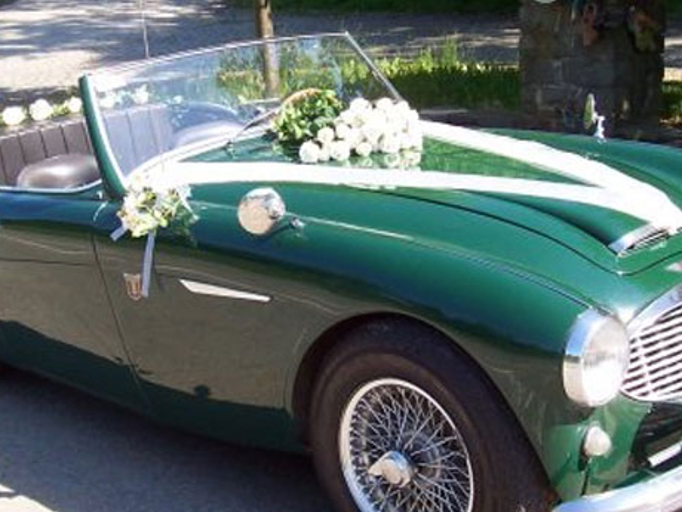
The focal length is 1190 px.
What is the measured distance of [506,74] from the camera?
1066cm

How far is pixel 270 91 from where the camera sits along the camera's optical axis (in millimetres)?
4693

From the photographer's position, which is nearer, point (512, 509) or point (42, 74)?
point (512, 509)

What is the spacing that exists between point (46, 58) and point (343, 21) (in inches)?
185

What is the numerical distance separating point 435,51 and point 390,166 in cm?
1050

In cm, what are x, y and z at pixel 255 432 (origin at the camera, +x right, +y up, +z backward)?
(-27, -56, -380)

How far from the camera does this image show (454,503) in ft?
10.7

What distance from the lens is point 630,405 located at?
10.1 ft

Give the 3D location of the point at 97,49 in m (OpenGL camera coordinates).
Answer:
(-3.47, 2.93, -16.94)

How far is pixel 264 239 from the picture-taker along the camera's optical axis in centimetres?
361

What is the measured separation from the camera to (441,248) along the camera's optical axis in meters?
3.30

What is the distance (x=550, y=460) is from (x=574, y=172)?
1206mm

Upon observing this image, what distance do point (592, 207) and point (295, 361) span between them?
1000 millimetres

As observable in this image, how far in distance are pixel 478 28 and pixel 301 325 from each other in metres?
14.5

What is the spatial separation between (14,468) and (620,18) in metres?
5.40

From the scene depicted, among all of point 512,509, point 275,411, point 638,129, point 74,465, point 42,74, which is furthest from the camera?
point 42,74

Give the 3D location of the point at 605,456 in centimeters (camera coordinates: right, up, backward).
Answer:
(68, -52, -307)

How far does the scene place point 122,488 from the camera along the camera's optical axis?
422cm

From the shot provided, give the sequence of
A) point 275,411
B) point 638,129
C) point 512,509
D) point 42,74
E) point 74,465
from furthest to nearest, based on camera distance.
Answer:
point 42,74 > point 638,129 > point 74,465 > point 275,411 > point 512,509

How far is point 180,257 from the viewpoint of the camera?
3810mm

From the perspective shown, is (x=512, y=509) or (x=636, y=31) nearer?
(x=512, y=509)

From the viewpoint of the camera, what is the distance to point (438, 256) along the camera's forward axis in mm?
3266

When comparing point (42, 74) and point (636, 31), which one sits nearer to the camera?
point (636, 31)
